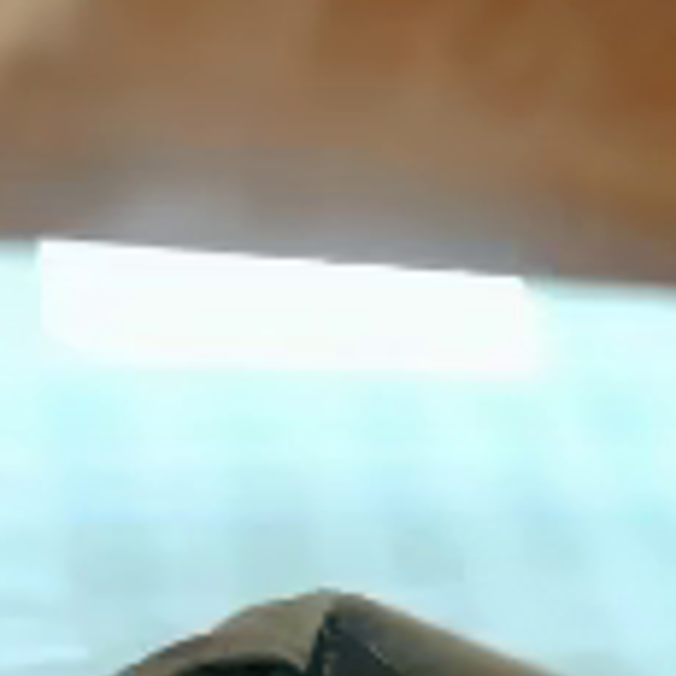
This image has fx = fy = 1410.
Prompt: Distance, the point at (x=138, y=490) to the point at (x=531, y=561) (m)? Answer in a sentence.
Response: It's about 0.202m.

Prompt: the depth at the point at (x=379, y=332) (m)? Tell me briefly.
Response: Close to 0.723m.

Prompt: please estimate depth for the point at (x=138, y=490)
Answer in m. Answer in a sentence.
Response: Its depth is about 0.603m.

